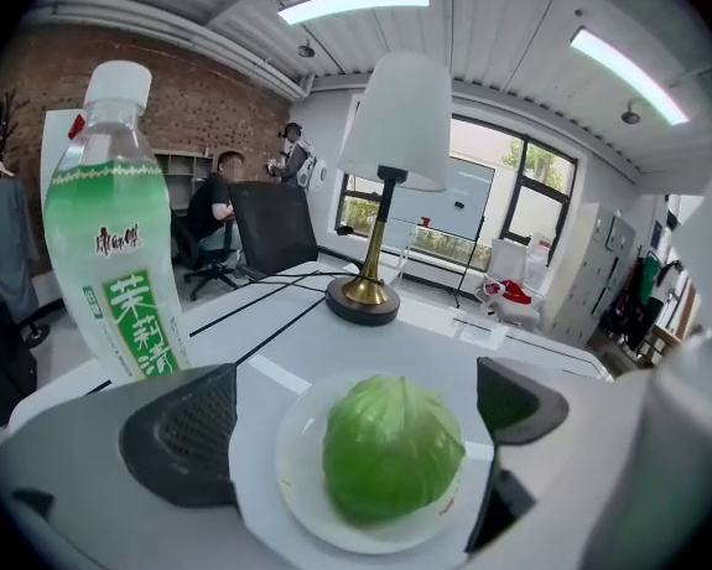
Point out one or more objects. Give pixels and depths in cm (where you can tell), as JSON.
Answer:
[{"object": "vegetable", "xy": [393, 449]}, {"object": "plate", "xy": [296, 485]}, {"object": "bottle", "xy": [119, 258]}, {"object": "lamp", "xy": [393, 119], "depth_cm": 16.8}]

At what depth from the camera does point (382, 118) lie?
172 millimetres

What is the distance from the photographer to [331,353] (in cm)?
21.7

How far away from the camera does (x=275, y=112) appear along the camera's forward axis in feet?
6.816

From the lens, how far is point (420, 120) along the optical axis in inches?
6.60

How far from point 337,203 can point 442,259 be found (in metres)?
1.889

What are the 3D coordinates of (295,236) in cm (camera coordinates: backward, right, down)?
(-90.0, -30.8, -24.7)

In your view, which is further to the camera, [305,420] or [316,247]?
[316,247]

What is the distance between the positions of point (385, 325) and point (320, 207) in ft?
9.510

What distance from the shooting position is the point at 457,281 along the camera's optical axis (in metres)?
2.435

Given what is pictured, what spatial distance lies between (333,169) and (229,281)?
2.156 meters

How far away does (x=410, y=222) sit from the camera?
2.130 m

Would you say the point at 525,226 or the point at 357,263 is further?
the point at 525,226

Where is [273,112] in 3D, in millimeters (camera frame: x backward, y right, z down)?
(-2048, -1286, -2619)

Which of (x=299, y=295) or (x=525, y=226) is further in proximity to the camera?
(x=525, y=226)

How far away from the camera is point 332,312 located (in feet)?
0.953

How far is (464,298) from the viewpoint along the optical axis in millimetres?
2464

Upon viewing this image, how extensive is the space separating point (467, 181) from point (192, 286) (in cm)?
307.5
